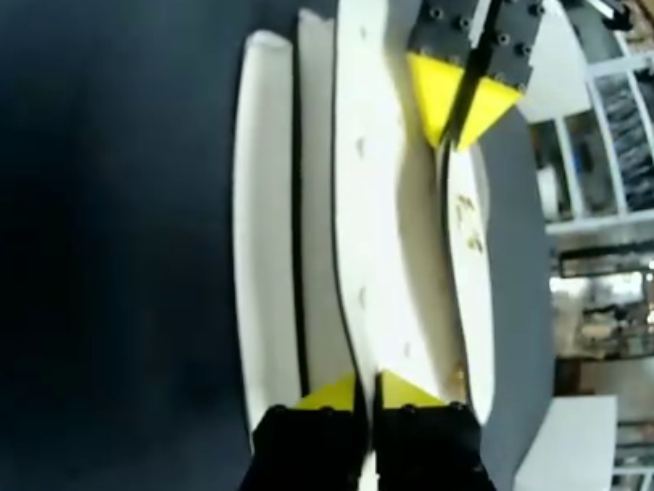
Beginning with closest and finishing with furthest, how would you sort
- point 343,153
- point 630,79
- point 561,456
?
point 343,153 < point 561,456 < point 630,79

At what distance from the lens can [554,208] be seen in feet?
6.923

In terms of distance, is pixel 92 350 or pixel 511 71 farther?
pixel 511 71

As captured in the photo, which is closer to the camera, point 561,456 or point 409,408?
point 409,408

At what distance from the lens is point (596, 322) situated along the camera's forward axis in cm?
287.0

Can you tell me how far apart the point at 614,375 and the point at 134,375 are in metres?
4.571

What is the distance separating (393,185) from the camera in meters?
0.131

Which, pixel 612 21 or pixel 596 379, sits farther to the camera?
pixel 596 379

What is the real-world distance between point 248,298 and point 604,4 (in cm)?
20.5

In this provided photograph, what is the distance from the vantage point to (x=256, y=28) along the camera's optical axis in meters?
0.145

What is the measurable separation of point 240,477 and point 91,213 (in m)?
0.113

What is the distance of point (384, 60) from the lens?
5.20 inches

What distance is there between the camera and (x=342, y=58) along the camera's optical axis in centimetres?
10.8

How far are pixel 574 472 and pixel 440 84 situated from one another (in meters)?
0.505

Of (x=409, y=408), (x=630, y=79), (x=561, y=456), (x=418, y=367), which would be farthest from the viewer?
(x=630, y=79)

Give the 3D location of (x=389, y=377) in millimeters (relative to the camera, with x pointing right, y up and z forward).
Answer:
(19, -41, 100)

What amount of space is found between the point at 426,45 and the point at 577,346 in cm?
423.6

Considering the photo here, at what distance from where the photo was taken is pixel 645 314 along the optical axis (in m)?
2.393

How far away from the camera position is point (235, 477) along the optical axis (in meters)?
0.112

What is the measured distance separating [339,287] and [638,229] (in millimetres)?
2650

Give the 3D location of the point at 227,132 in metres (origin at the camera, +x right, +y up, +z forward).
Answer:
(-0.042, 0.046, 0.132)

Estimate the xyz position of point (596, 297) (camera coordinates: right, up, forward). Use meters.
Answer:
(2.908, -0.574, 2.855)

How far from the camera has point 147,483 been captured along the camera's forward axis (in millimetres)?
87
